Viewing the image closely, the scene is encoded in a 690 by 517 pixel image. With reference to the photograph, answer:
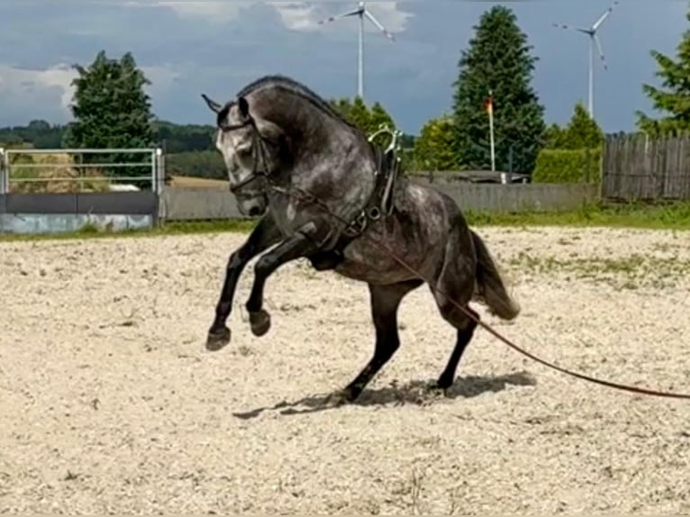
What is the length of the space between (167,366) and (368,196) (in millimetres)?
2637

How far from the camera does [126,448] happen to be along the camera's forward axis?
6.66 m

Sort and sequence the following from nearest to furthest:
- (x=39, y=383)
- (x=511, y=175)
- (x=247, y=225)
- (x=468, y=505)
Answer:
(x=468, y=505)
(x=39, y=383)
(x=247, y=225)
(x=511, y=175)

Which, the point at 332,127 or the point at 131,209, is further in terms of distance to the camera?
the point at 131,209

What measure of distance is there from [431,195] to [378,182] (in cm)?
56

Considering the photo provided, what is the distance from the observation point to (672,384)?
8328 mm

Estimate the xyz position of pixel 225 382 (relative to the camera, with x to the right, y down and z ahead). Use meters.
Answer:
(-0.77, 0.80, 8.60)

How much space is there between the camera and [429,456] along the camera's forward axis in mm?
6359

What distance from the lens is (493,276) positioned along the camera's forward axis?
8188mm

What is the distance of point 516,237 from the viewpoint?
19984 mm

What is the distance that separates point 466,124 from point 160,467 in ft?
183

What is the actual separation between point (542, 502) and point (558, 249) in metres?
12.4

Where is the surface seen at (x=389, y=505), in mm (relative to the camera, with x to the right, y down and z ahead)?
(186, 1034, 5602)

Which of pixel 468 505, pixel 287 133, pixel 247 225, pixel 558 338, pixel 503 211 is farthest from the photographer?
pixel 503 211

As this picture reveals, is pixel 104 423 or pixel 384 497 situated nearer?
pixel 384 497

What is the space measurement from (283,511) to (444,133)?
2135 inches

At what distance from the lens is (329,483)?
593 centimetres

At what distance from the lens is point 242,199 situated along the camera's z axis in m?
6.82

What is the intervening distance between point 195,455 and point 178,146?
23.6m

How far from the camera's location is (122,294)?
13266mm

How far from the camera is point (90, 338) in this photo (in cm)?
1041

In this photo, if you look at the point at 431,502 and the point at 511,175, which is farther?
the point at 511,175

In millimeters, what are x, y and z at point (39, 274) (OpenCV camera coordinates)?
(-3433, 177, 15039)
